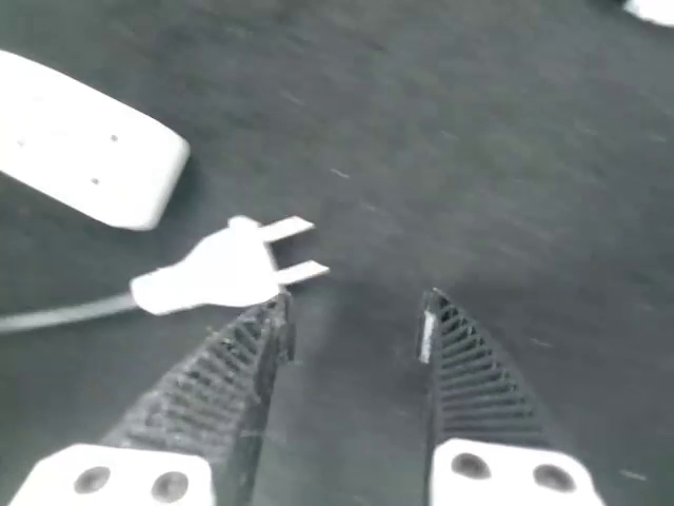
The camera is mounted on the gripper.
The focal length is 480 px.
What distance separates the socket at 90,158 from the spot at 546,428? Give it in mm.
124 mm.

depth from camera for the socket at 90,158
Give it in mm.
127 mm.

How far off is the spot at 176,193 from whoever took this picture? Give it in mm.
143 mm.

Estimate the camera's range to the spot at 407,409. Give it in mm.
142 mm.

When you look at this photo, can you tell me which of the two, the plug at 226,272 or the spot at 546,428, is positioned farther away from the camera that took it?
The plug at 226,272.

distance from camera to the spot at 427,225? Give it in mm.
141 mm.

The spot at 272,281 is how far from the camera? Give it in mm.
139 mm.

